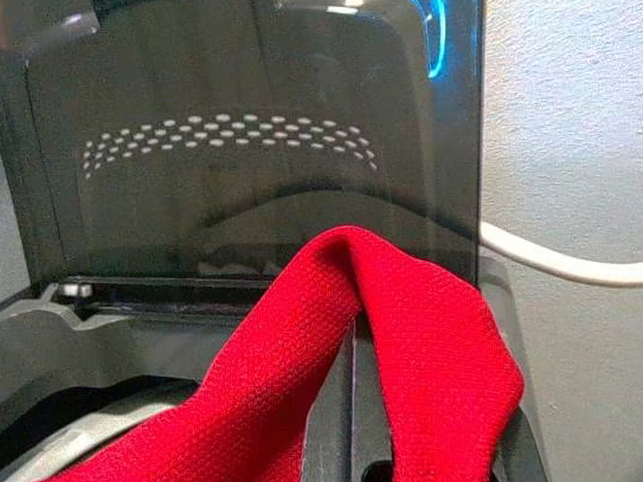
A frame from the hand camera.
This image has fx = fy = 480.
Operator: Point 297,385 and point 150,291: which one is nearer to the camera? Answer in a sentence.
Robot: Of point 297,385 and point 150,291, the shallower in depth is point 297,385.
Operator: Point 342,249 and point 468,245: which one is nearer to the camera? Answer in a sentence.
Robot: Of point 342,249 and point 468,245, the shallower in depth is point 342,249.
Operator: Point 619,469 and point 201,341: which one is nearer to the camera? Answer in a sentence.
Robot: Of point 619,469 and point 201,341, the shallower in depth is point 201,341.
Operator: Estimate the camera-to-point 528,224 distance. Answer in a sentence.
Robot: The z-distance from the camera to point 528,224 is 46.9 cm.
